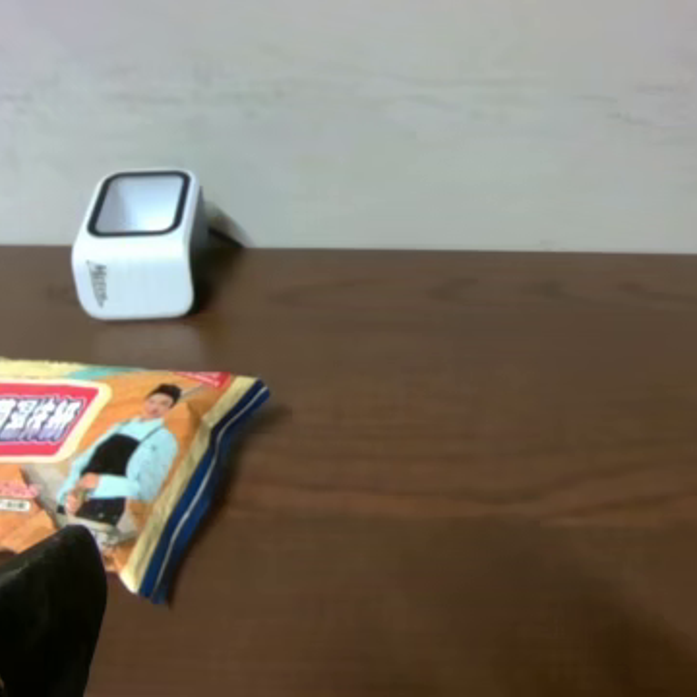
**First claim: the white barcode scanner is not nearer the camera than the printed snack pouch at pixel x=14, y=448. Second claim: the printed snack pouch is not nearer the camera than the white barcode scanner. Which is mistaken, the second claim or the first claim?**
the second claim

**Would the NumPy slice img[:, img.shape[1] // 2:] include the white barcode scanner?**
no

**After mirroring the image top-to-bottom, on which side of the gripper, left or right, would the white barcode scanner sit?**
left

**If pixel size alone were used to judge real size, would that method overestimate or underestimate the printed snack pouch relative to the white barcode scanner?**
overestimate

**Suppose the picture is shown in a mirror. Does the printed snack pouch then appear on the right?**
yes

